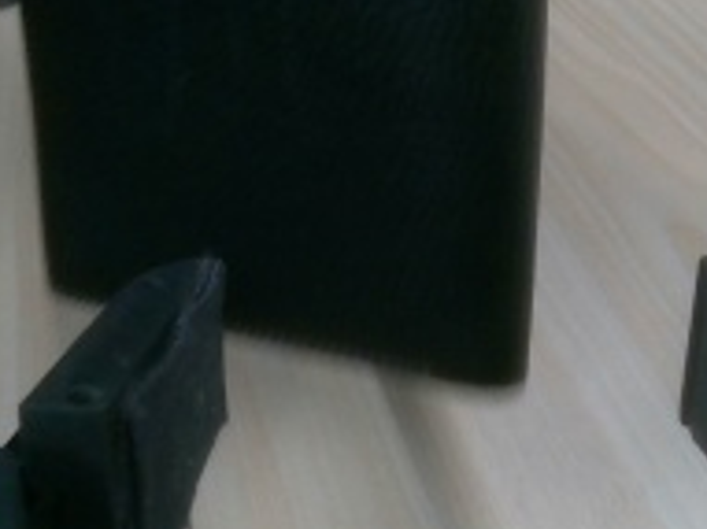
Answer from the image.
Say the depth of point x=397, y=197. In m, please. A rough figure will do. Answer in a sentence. Measured from the camera, point x=397, y=197 is 0.15 meters away.
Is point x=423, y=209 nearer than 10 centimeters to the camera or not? No.
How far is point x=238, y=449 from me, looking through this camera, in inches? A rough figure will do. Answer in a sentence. The range from the camera to point x=238, y=449 is 9 inches.
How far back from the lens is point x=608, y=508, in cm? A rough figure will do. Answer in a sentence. From the lens, point x=608, y=508 is about 19 centimeters away.
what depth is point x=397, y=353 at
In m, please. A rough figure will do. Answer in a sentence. Point x=397, y=353 appears at a camera distance of 0.16 meters.
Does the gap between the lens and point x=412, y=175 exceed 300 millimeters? No.
